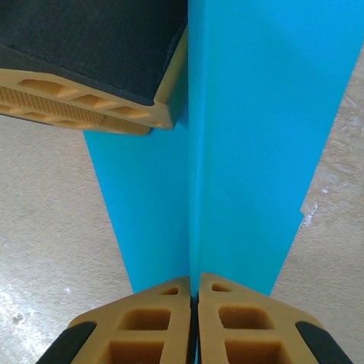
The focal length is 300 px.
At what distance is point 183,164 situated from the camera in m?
0.12

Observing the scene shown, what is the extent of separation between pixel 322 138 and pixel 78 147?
9.9 centimetres

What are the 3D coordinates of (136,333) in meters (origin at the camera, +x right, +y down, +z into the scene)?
(-0.009, 0.031, 0.061)

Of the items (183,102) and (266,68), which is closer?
(183,102)

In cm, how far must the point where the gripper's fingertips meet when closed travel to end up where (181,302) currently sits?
2.2

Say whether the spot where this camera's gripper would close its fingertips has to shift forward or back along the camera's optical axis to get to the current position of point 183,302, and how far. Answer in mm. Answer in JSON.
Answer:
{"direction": "back", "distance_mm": 21}

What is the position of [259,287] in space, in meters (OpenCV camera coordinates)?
(0.028, 0.039, 0.108)

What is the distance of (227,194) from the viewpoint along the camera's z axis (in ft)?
0.36

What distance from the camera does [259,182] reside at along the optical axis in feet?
0.37

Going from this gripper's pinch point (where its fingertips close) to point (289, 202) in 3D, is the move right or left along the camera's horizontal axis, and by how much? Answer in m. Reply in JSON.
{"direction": "right", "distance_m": 0.037}

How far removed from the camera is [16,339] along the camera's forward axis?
0.11 metres

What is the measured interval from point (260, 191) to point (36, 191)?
0.09 m

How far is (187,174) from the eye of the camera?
0.373ft

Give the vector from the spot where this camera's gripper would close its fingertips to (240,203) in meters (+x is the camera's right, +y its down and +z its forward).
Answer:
(0.018, -0.025, 0.017)

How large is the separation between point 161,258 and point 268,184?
0.158 feet

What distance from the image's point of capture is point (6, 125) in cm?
12.7

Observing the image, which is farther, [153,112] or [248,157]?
[248,157]

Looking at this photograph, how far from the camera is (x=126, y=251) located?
0.373 feet

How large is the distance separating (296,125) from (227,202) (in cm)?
4.1

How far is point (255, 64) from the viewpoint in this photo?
0.11 metres

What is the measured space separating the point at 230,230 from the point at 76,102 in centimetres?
6.8

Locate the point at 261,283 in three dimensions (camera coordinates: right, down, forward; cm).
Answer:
(2.9, 3.7, 10.9)

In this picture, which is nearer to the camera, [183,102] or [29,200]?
[183,102]

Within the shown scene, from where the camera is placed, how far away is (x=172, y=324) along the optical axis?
6.4 cm

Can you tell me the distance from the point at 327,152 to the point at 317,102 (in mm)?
20
